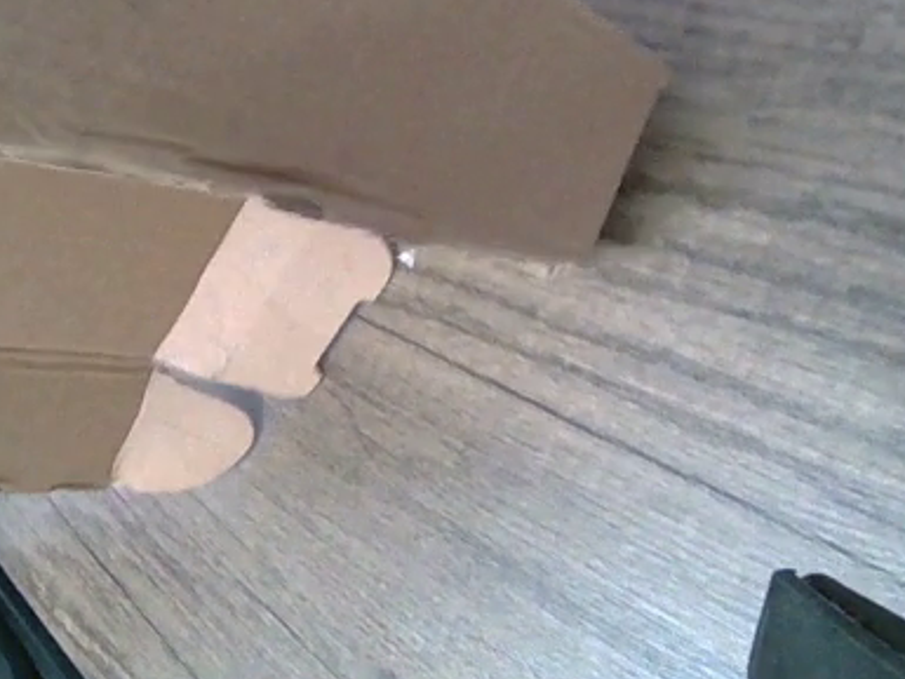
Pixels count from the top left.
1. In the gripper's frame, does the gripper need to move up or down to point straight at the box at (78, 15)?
It's up.
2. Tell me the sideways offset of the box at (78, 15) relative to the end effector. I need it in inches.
1.3 in to the left, approximately.
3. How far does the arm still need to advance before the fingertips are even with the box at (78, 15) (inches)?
The box at (78, 15): 1.2 in.
